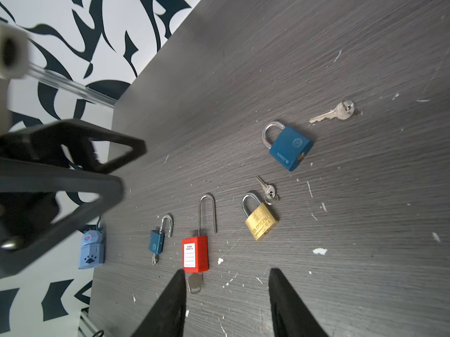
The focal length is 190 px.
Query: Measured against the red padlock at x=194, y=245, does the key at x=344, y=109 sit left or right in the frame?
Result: Right
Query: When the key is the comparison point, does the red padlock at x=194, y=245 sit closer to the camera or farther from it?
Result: Farther
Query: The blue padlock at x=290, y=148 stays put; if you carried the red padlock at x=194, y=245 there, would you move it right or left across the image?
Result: Right
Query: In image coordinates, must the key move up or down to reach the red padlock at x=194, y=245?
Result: Down
